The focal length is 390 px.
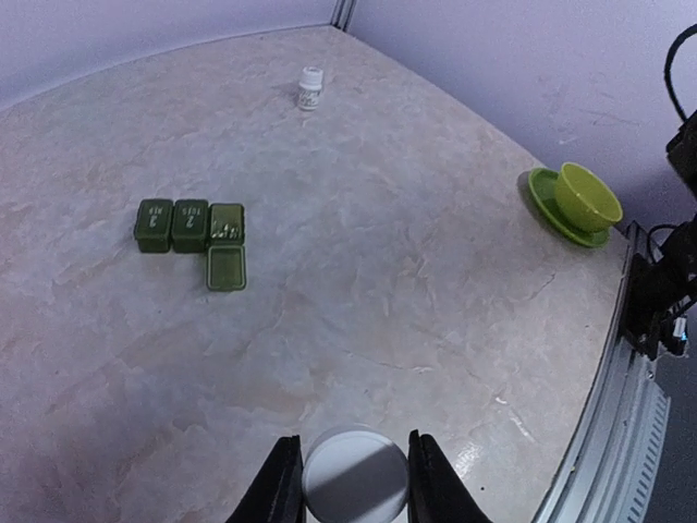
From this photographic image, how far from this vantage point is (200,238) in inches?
11.03

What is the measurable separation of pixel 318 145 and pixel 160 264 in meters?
0.227

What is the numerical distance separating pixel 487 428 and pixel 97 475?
10.97 inches

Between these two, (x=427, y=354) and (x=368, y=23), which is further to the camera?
(x=368, y=23)

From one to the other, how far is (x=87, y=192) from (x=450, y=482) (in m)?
0.367

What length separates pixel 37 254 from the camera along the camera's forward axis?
24.6cm

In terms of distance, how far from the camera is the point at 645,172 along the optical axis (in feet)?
1.695

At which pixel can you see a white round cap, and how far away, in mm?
(355,479), 85 mm

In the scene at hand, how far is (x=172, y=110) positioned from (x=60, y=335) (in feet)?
0.959

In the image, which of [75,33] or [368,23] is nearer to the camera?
[75,33]

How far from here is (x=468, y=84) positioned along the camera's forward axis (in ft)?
2.194

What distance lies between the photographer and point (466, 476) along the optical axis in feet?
0.790

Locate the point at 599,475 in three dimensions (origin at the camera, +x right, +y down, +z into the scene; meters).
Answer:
(0.225, 0.192, 0.258)

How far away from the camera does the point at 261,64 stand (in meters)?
0.517

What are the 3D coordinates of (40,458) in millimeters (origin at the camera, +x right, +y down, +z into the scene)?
(-197, 125, 166)

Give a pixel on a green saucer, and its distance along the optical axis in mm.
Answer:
(552, 214), 465 mm

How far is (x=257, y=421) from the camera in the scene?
231 mm

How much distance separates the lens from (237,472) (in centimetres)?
20.7

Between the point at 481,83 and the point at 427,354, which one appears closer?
the point at 427,354
